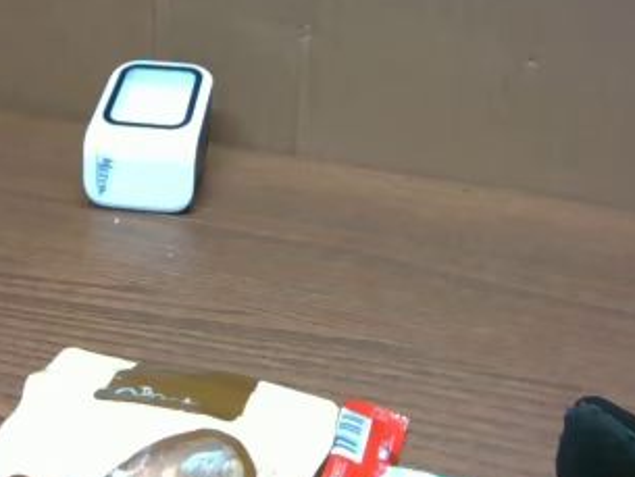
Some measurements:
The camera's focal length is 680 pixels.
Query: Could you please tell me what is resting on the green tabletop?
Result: The tabletop is actually brown with a wood-grain look, and a boxy device and some packaging are resting on it.
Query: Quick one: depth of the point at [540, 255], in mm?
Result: 516 mm
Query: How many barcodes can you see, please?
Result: There is one barcode visible.
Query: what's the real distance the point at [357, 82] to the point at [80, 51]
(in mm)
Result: 286 mm
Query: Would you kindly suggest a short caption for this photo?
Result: Boxy device and packages on a table
